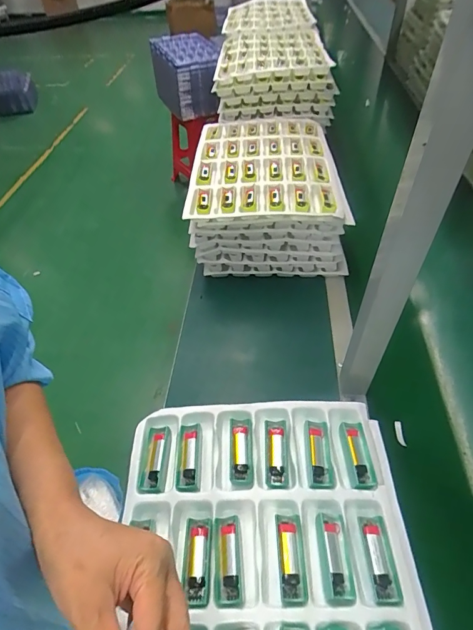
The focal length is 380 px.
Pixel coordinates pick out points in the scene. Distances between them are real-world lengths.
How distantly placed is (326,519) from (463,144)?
40.2cm

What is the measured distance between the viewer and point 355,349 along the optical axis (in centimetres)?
58.6

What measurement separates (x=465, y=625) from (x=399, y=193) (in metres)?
0.881

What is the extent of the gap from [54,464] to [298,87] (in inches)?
42.52

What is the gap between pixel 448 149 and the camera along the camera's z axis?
0.304m

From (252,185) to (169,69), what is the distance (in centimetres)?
180.3

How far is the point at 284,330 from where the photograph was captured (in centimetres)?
79.6

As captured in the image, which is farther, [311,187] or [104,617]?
[311,187]

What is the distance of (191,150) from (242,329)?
6.465 feet

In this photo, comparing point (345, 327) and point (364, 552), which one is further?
point (345, 327)

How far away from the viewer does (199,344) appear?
2.509ft

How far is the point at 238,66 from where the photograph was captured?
3.564ft

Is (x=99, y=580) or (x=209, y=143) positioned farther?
(x=209, y=143)

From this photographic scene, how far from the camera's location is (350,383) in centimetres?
61.8

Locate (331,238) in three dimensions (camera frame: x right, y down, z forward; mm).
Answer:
(196, -158, 791)

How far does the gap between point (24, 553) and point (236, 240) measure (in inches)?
25.57

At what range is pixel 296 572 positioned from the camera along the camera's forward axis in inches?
16.03

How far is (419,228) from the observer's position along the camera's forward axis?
40.5 cm

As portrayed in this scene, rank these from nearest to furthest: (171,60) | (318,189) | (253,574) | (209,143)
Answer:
1. (253,574)
2. (318,189)
3. (209,143)
4. (171,60)

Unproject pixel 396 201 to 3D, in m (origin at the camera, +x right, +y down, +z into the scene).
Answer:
(0.305, -0.216, 0.729)

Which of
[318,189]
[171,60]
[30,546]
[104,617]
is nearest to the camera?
[104,617]

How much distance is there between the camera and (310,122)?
1071 mm

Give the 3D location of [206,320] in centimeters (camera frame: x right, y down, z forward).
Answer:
(-6.3, 1.1, 79.5)
